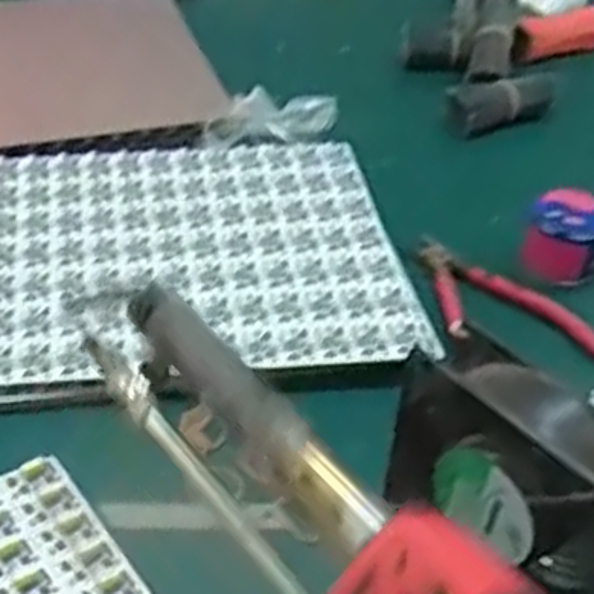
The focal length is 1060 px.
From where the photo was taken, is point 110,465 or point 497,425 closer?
point 497,425

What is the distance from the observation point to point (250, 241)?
0.73 meters

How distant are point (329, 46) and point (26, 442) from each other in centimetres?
53.2

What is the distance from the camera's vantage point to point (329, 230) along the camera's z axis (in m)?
0.74

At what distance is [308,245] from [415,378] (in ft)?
0.80

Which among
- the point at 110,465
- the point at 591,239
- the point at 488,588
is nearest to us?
the point at 488,588

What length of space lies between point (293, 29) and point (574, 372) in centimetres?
48.4

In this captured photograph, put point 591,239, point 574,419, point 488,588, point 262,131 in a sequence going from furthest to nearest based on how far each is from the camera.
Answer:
point 262,131 > point 591,239 > point 574,419 > point 488,588

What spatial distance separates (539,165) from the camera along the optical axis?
2.955 feet

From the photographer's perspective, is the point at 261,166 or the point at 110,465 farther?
the point at 261,166

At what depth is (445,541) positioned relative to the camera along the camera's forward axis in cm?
18.0

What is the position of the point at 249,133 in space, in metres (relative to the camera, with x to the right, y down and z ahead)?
(-0.038, -0.127, 0.842)

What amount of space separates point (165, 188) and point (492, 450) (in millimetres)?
357

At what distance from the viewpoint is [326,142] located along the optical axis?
2.714ft

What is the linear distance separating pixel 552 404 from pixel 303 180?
0.34 meters

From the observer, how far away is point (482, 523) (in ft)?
1.63

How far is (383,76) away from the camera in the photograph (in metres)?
0.97

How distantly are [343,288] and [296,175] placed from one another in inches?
5.20

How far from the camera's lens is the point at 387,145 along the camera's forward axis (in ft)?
2.82

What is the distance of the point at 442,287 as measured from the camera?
727 millimetres

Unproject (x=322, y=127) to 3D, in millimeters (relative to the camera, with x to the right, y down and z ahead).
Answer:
(19, -134, 859)

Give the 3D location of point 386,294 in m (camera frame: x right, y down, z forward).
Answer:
(0.057, -0.001, 0.692)
